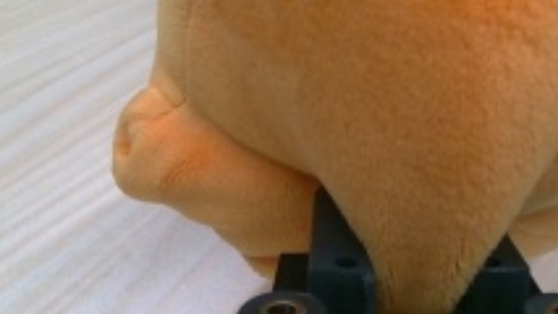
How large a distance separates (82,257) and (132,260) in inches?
0.62

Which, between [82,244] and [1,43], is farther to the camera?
[1,43]

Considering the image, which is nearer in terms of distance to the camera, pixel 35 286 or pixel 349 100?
pixel 349 100

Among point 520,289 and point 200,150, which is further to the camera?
point 200,150

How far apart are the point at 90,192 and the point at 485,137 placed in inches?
6.58

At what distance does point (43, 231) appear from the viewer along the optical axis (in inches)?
7.71

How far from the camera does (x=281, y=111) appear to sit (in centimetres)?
8.5

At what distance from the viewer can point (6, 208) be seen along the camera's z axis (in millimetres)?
203

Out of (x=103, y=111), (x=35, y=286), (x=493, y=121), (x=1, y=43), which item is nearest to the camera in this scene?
(x=493, y=121)

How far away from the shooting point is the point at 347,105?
0.252 feet

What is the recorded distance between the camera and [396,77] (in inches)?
2.84

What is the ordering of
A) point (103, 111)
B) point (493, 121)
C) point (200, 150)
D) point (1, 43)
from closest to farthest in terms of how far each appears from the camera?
point (493, 121)
point (200, 150)
point (103, 111)
point (1, 43)

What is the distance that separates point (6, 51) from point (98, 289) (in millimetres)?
142

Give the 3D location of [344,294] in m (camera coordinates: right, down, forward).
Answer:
(0.009, 0.019, 0.076)

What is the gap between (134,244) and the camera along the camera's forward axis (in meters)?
0.192

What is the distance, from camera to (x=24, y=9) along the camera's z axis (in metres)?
0.298

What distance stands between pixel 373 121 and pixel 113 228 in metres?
0.141

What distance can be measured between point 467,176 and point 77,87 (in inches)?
8.35

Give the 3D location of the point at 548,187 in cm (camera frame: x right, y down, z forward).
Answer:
(4.1, 0.4, 8.2)

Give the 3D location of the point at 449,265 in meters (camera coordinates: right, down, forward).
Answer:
(0.024, 0.015, 0.077)

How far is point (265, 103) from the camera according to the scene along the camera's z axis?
0.088m

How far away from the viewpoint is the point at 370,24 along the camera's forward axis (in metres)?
0.072
